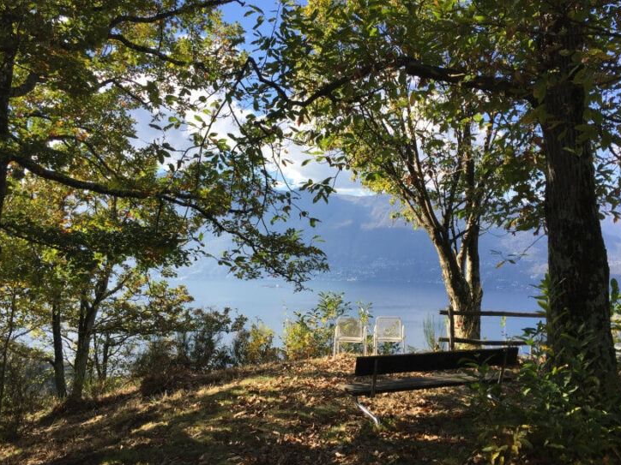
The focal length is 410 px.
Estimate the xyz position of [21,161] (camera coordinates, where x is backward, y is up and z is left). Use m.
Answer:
(-6.46, 1.11, 4.51)

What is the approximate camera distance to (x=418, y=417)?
16.5 feet

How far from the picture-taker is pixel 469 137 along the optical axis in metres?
6.94

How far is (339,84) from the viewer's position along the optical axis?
425 centimetres

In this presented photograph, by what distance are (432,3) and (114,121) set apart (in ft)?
22.5

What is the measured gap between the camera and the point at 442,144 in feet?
20.4

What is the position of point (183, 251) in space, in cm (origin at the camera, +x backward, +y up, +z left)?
(-741, -34, 228)

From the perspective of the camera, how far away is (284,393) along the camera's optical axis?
6.45m

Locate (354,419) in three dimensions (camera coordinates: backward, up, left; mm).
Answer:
(-5146, -2324, -551)

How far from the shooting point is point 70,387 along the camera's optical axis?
1297cm

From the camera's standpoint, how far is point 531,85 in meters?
3.95

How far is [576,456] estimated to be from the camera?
2.92 m

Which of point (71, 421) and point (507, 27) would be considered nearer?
point (507, 27)

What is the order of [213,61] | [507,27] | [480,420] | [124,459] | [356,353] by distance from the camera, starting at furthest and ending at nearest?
[356,353] → [213,61] → [124,459] → [480,420] → [507,27]

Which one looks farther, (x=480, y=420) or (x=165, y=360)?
(x=165, y=360)

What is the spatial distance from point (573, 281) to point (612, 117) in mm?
2327

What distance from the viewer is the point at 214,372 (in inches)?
376

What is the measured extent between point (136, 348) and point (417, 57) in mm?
17969

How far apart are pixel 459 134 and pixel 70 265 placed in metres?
7.90

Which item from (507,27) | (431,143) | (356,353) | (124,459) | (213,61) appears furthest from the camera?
(356,353)

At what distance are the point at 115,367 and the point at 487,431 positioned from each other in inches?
731

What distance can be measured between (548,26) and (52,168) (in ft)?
23.9

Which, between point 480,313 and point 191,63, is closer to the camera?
point 191,63
